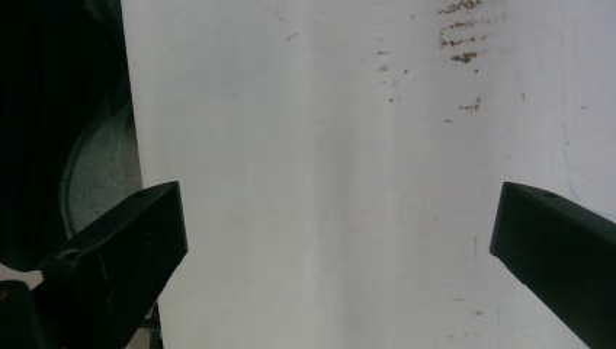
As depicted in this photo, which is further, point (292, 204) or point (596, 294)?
point (292, 204)

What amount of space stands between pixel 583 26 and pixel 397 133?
0.449 feet

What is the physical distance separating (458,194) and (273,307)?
0.513 feet

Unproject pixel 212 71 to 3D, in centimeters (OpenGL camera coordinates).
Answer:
(-6.8, 7.4, -22.7)

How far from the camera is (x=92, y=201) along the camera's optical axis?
0.307m

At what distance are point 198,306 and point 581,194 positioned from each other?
284 millimetres

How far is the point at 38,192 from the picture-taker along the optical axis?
29.1 centimetres

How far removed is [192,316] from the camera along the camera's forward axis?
241 millimetres

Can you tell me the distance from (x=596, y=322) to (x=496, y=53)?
0.196 m

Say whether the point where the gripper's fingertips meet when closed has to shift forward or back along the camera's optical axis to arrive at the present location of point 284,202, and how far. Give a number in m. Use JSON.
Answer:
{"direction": "forward", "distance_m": 0.117}

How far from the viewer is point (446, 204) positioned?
0.220 meters

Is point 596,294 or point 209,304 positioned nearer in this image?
point 596,294

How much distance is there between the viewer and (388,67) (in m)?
0.217

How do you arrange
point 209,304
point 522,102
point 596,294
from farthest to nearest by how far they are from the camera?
point 209,304 → point 522,102 → point 596,294

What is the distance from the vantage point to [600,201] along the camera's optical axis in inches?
8.31

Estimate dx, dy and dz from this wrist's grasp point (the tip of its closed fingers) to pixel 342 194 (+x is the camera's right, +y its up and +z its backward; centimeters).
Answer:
(1.6, -0.8, -11.3)

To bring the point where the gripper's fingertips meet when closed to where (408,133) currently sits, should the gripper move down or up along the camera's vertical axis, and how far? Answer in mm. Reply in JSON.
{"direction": "up", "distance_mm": 35}

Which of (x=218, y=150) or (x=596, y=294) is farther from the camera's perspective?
(x=218, y=150)

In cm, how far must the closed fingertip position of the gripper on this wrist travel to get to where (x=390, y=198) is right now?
12.2

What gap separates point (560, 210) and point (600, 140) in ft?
0.642

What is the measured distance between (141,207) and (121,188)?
0.879 feet

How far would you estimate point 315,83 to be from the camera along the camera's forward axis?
0.222m

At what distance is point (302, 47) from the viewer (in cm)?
22.1

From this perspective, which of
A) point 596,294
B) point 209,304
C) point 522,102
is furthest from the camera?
point 209,304

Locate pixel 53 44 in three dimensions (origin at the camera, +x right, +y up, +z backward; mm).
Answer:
(-228, 116, -281)

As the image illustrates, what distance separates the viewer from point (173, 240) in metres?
0.089

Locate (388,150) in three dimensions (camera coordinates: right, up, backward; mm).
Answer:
(57, 16, -221)
